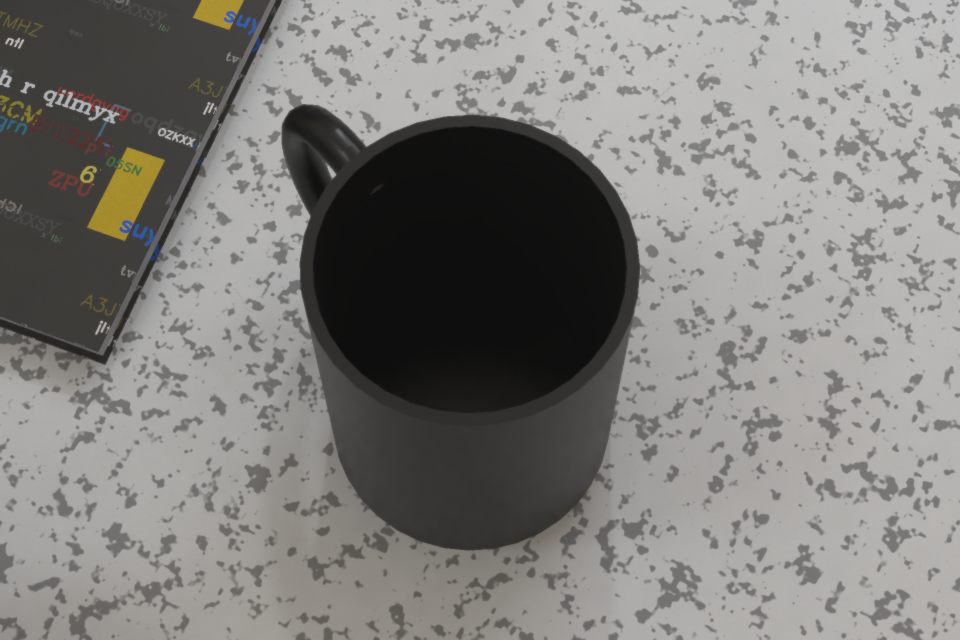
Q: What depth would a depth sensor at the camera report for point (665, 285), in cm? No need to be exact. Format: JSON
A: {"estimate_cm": 52}
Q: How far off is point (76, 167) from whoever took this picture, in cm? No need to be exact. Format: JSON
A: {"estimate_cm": 52}
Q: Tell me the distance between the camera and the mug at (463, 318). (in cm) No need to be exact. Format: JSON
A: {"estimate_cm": 51}
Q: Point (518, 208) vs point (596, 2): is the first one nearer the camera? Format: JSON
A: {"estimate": true}
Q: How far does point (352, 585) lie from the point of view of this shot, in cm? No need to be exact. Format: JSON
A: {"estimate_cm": 49}
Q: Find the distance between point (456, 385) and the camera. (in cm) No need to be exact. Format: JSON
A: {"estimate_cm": 51}
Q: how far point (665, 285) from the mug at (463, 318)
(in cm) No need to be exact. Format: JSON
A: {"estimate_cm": 6}
